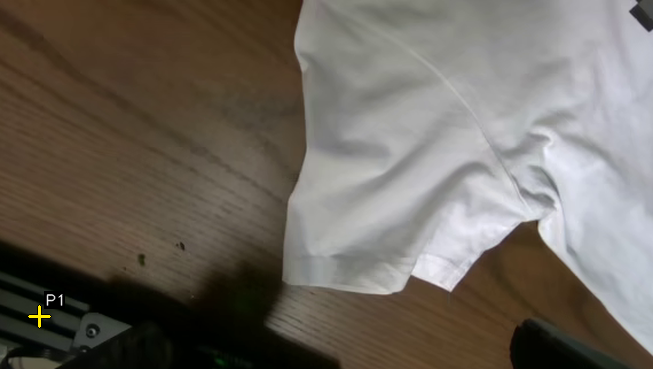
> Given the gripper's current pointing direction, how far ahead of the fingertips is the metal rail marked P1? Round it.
Roughly 5 inches
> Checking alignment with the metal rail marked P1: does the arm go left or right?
Left
